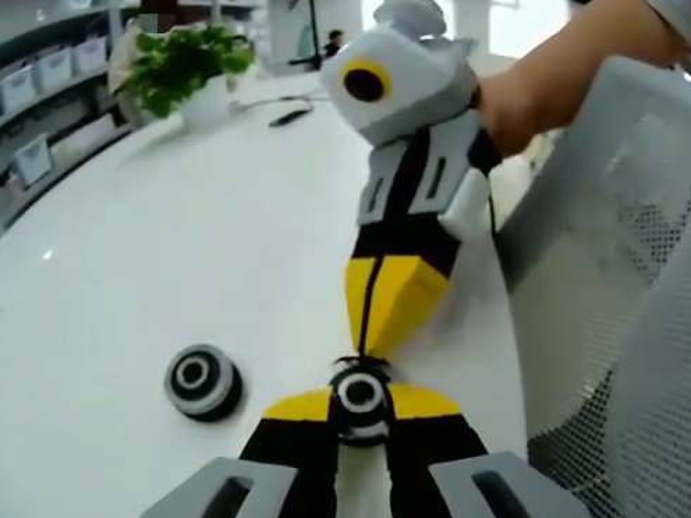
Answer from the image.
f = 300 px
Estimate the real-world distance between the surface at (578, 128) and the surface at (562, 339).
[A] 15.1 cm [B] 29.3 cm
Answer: A
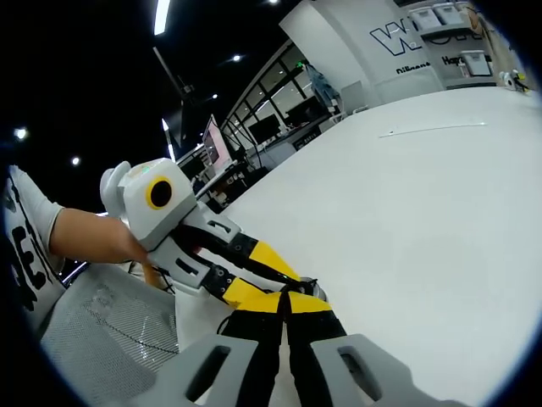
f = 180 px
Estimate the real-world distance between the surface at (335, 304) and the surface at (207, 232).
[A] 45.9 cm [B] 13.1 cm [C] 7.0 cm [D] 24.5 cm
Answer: B
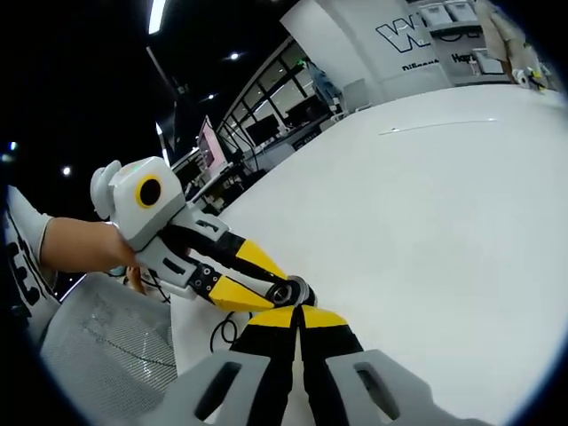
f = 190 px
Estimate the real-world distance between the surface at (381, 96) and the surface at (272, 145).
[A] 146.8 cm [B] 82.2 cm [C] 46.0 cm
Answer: A
